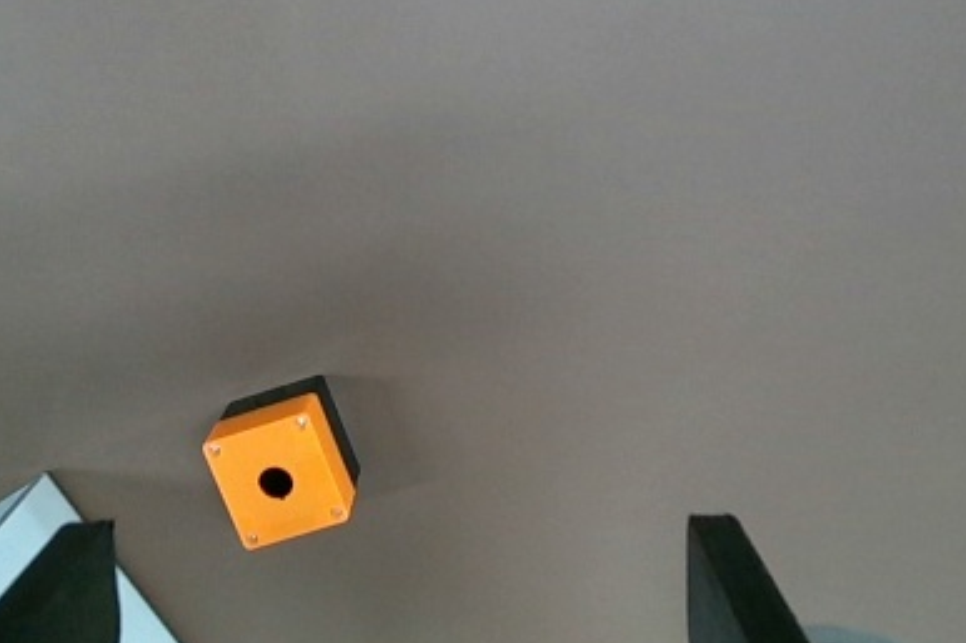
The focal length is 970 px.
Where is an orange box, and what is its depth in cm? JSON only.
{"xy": [279, 451], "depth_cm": 59.9}
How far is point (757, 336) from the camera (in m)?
0.64
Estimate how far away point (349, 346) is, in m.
0.65
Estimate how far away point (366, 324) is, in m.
0.65
